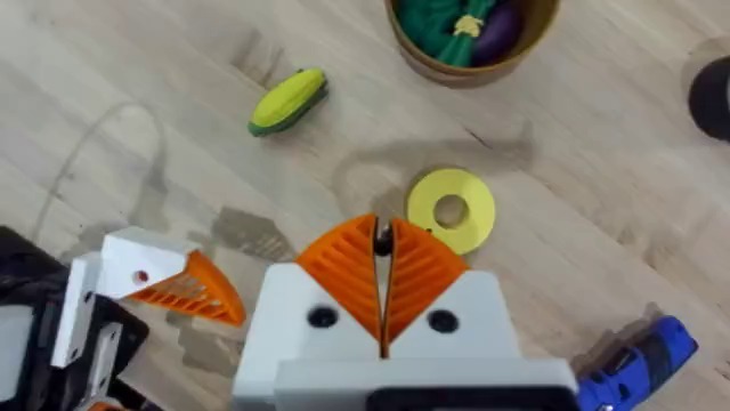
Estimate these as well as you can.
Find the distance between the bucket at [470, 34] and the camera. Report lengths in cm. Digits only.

36.4

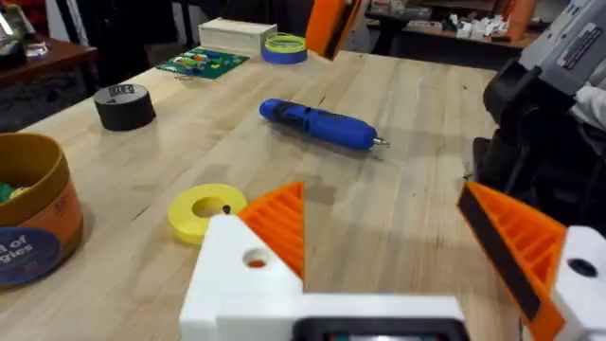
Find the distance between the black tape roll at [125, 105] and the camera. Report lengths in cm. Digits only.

55.6

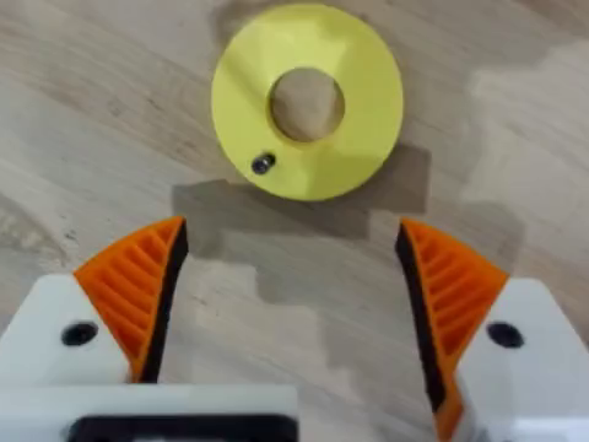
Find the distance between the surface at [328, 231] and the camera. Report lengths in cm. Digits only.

25.2

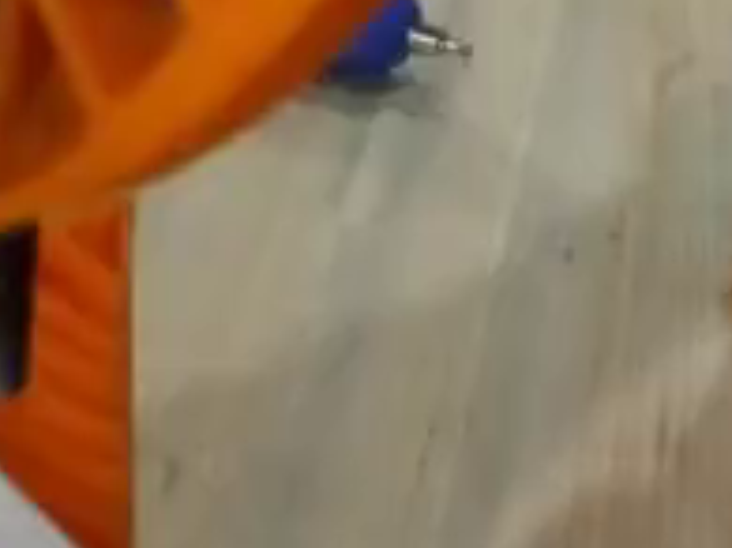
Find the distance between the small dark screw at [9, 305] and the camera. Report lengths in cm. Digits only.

12.0

